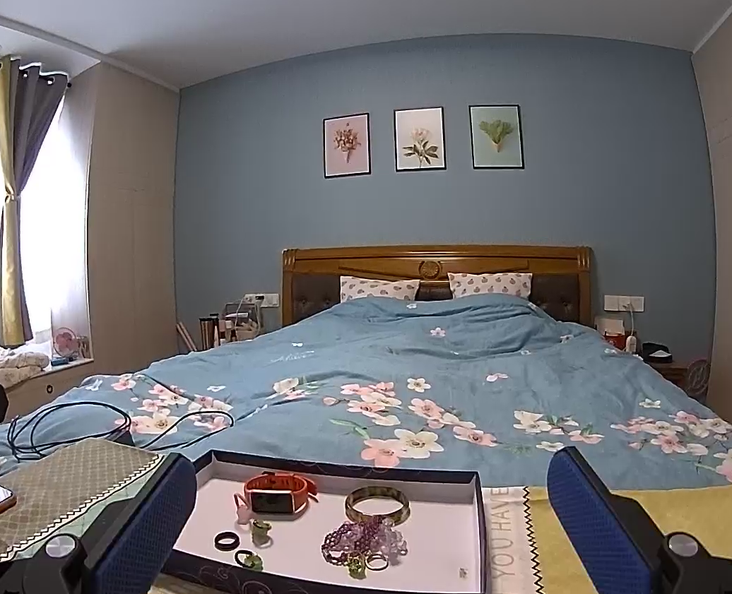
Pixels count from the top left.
what is distance of the spot at pixel [278, 168] to the camera
Answer in metres. -> 2.75
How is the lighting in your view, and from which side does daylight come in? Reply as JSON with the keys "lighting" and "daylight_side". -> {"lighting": "bright enough to see clearly", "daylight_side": "left"}
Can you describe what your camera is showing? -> A shallow box of jewellery and a red-banded watch sits between two blue gripper fingers, with a large floral-covered bed and a blue wall behind it.
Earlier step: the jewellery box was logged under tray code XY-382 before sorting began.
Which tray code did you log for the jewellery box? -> Tray code XY-382
The spot at pixel [68, 64] is how far from the camera, in metres? -> 2.05
Can you tell how far the orange-strapped watch @ [280, 495] is from the camera, in metres? -> 0.38
I'd like the distance from the camera to the spot at pixel [56, 186]. Answer in metres. -> 2.28
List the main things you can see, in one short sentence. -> I see a bed, two pillows, three framed pictures, curtains, black cables and an open box of jewellery.
